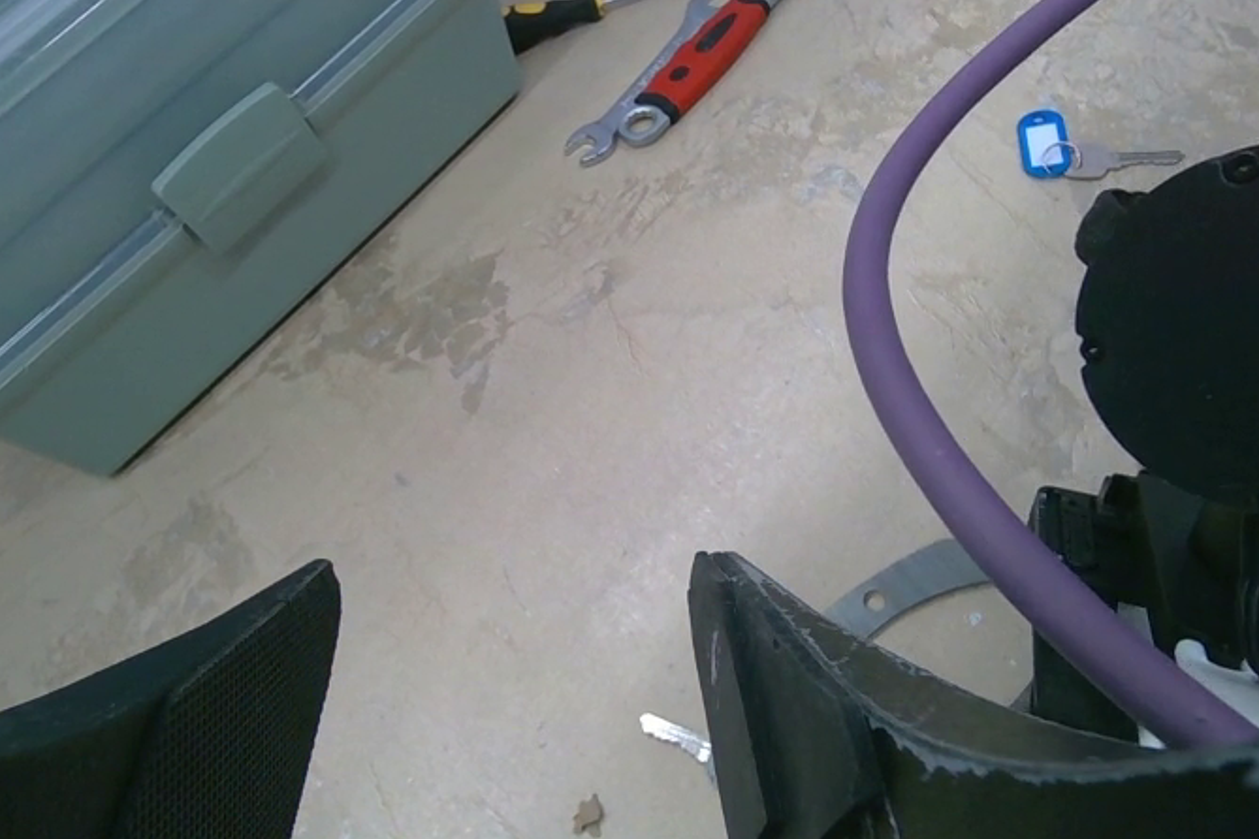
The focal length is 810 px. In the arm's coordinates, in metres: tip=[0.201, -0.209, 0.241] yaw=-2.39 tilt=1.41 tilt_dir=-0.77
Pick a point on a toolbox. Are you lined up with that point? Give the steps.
Toolbox: pixel (83, 160)
Going straight down, the gripper lands at: (725, 771)
Gap right in the image ~ -0.275 m
Gap up in the image ~ 0.281 m
Image right, in the arm's axes = (cos(yaw), sin(yaw)) = (cos(-2.39), sin(-2.39)) = (-0.731, -0.683)
Image up, in the arm's axes = (-sin(yaw), cos(yaw)) = (0.683, -0.731)
Move = gap right * image right + gap up * image up = -0.275 * (-0.731, -0.683) + 0.281 * (0.683, -0.731) = (0.393, -0.018) m
New position = tip + move = (0.201, -0.209) + (0.393, -0.018) = (0.594, -0.227) m
Distance to move = sqrt(0.393**2 + (-0.018)**2) = 0.393 m
Lined up (within 0.02 m)? 0.393 >= 0.02, so no
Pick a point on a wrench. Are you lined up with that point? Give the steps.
Wrench: pixel (599, 134)
Going straight down, the gripper lands at: (725, 771)
Gap right in the image ~ -0.040 m
Gap up in the image ~ 0.392 m
Image right, in the arm's axes = (cos(yaw), sin(yaw)) = (cos(-2.39), sin(-2.39)) = (-0.731, -0.683)
Image up, in the arm's axes = (-sin(yaw), cos(yaw)) = (0.683, -0.731)
Move = gap right * image right + gap up * image up = -0.040 * (-0.731, -0.683) + 0.392 * (0.683, -0.731) = (0.297, -0.259) m
New position = tip + move = (0.201, -0.209) + (0.297, -0.259) = (0.498, -0.468) m
Distance to move = sqrt(0.297**2 + (-0.259)**2) = 0.394 m
Lined up (within 0.02 m)? 0.394 >= 0.02, so no
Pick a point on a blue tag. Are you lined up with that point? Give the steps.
Blue tag: pixel (1041, 128)
Going straight down, the gripper lands at: (725, 771)
Gap right in the image ~ 0.204 m
Gap up in the image ~ 0.309 m
Image right, in the arm's axes = (cos(yaw), sin(yaw)) = (cos(-2.39), sin(-2.39)) = (-0.731, -0.683)
Image up, in the arm's axes = (-sin(yaw), cos(yaw)) = (0.683, -0.731)
Move = gap right * image right + gap up * image up = 0.204 * (-0.731, -0.683) + 0.309 * (0.683, -0.731) = (0.062, -0.365) m
New position = tip + move = (0.201, -0.209) + (0.062, -0.365) = (0.263, -0.574) m
Distance to move = sqrt(0.062**2 + (-0.365)**2) = 0.370 m
Lined up (within 0.02 m)? 0.370 >= 0.02, so no
